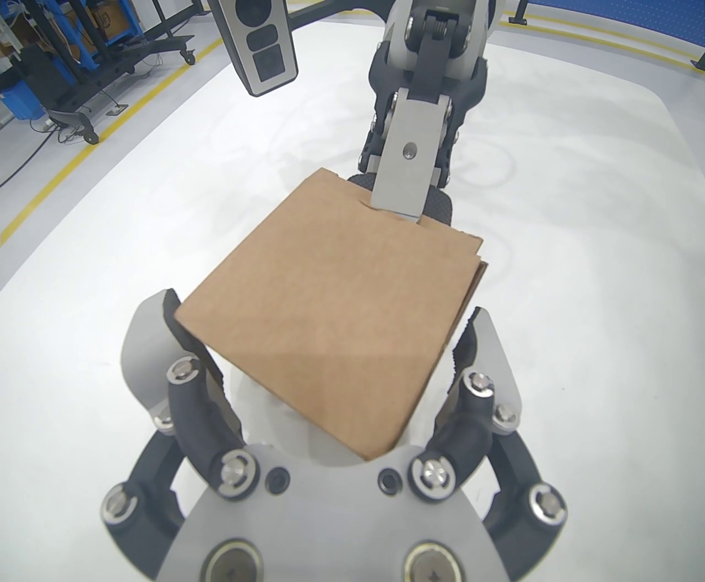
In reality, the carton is 8.2 centimetres wide.
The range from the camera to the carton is 8.9 centimetres.
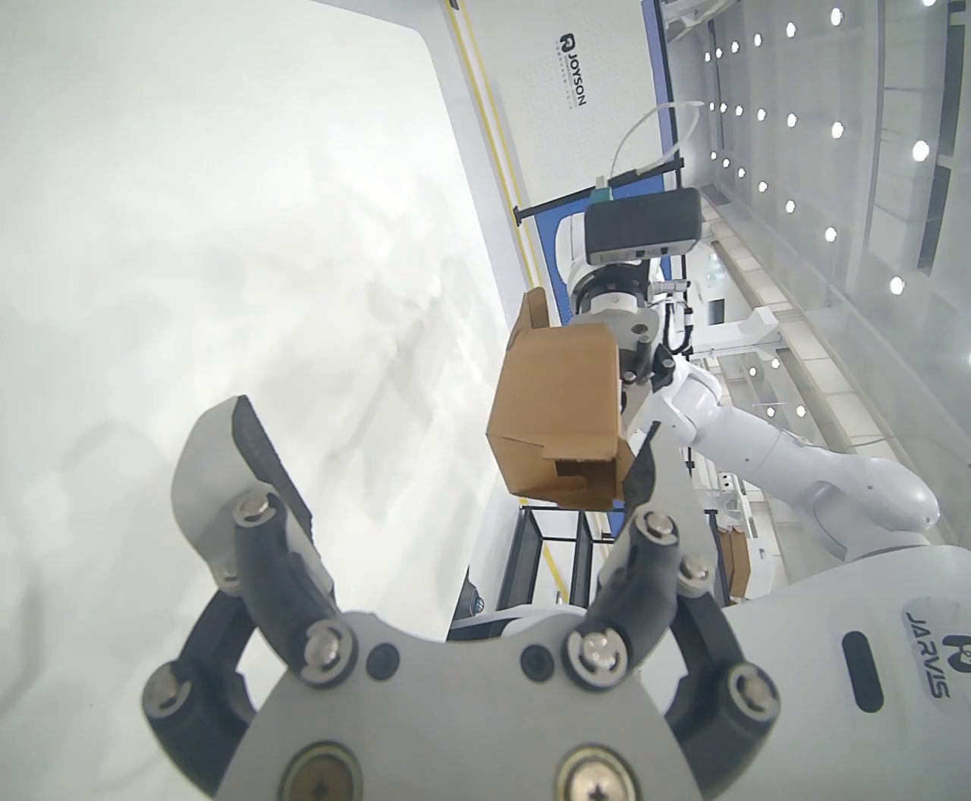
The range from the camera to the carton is 22.4 centimetres.
